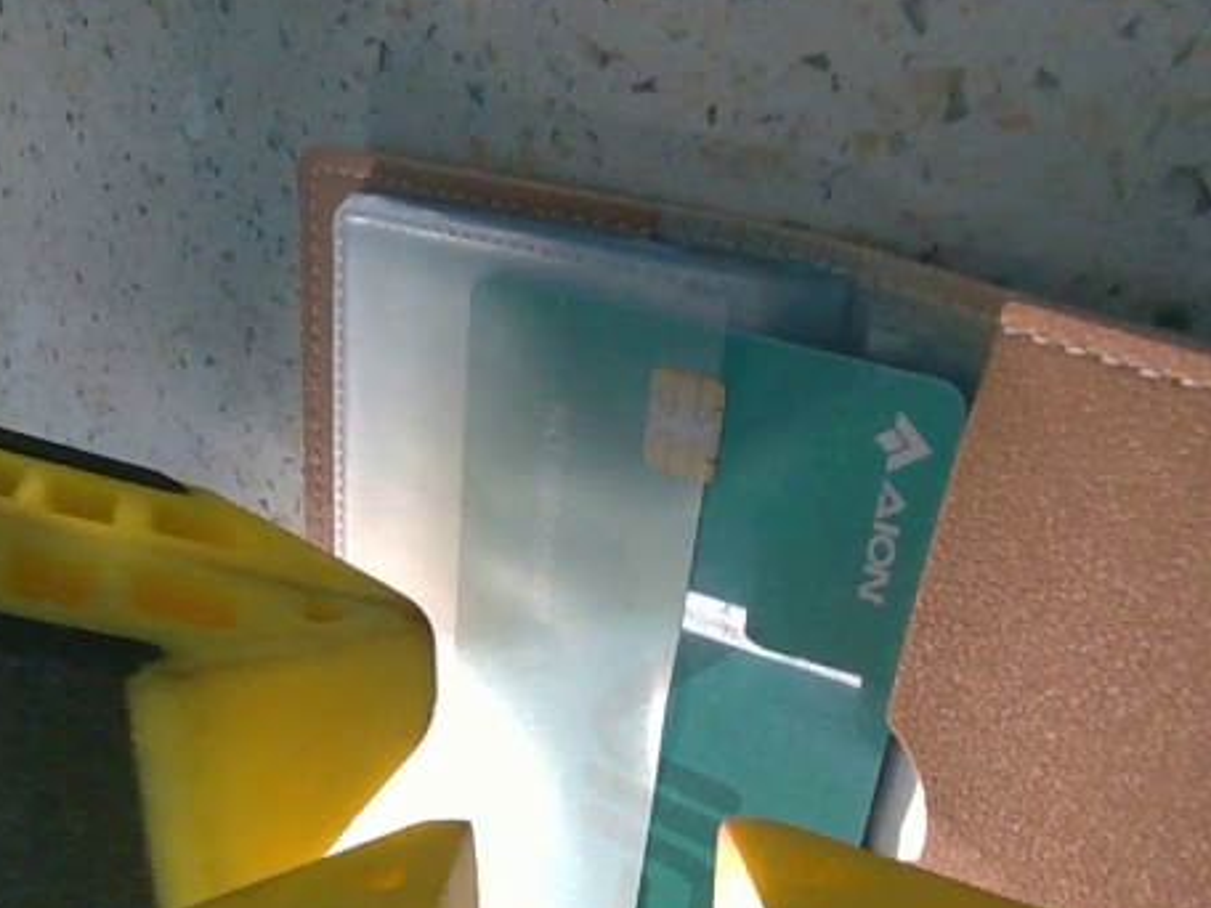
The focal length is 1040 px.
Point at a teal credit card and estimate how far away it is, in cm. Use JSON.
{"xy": [837, 447], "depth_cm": 9.8}
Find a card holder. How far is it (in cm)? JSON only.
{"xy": [1164, 681], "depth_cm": 8.3}
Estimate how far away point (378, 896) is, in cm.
7.5
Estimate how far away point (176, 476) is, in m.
0.20
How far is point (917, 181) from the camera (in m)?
0.10
